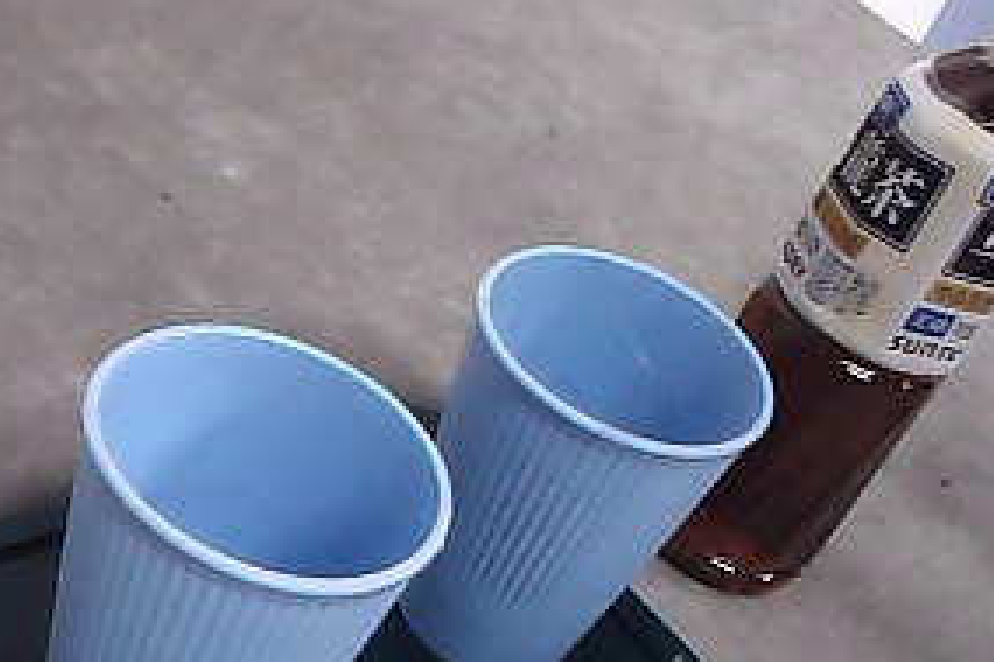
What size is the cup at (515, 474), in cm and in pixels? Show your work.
Physical size ≈ 12.2 cm
Endpoints: (402, 604), (682, 286)
Size in pixels = sqrt((682 - 402)^2 + (604 - 286)^2) = 424 px
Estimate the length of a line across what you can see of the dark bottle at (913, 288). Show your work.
Physical size ≈ 5.8 cm
Endpoints: (807, 213), (976, 333)
Size in pixels = sqrt((976 - 807)^2 + (333 - 213)^2) = 207 px
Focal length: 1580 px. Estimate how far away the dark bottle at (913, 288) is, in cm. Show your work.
Depth = focal length * physical size / size in pixels = 1580 * 5.8 / 207 = 44.3 cm
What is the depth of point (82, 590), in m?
0.346
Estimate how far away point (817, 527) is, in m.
0.524
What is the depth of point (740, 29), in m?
0.918
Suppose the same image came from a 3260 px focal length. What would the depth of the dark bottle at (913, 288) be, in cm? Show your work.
Depth = focal length * physical size / size in pixels = 3260 * 5.8 / 207 = 91.3 cm
